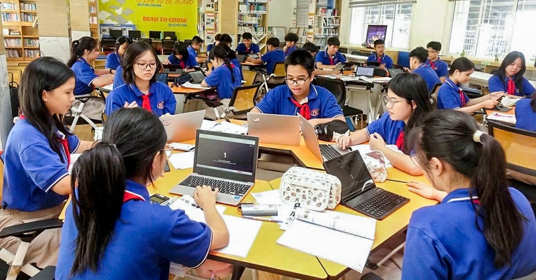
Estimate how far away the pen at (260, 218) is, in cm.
160.7
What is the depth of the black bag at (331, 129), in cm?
270.3
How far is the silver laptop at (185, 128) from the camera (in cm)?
258.4
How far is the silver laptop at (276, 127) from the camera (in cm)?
253.9
